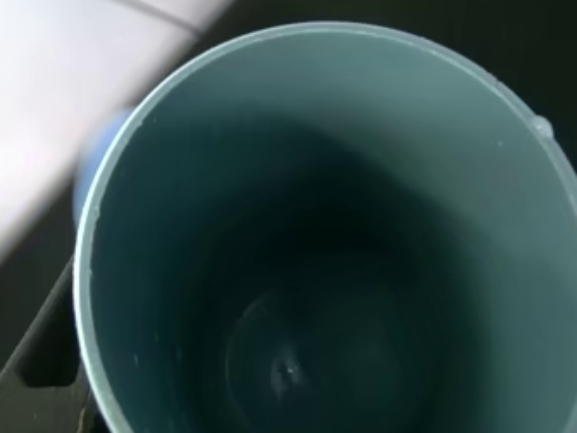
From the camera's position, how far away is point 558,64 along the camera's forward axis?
0.241m

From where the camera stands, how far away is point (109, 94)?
408mm

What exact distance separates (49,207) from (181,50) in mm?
175

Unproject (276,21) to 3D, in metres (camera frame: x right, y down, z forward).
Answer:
(-0.008, -0.118, 0.344)

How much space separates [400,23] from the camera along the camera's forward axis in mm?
291

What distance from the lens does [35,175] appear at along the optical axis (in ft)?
1.450

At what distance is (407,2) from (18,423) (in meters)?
0.274

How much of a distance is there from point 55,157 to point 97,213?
399mm

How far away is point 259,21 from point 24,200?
0.255 m

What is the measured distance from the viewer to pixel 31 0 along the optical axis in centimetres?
32.7

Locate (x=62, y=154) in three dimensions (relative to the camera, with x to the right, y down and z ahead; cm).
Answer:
(-18.0, -4.9, 43.5)

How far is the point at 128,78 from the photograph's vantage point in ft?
1.323

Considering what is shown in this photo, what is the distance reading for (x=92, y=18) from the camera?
35.3cm

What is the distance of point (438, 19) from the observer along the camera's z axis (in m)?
0.278

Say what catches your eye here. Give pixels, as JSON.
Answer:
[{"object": "teal-green tumbler", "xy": [340, 276]}, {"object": "light blue cup", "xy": [99, 147]}]
